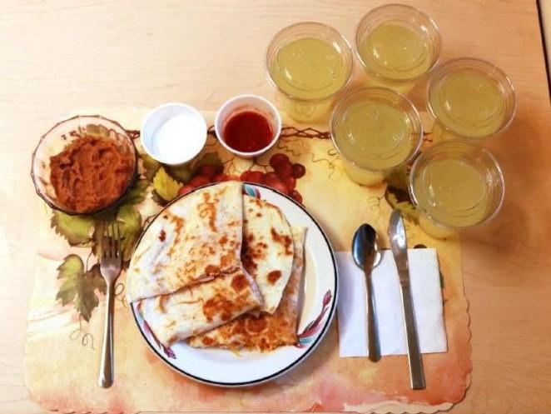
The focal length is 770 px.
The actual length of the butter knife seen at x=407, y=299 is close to 204 mm.
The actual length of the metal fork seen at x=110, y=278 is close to 187 mm.
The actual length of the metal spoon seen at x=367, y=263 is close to 159 mm.
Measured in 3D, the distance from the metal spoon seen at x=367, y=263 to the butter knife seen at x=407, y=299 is 60 mm.
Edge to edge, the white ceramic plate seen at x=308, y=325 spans 219 mm.
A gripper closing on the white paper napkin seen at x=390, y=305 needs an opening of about 118 mm.
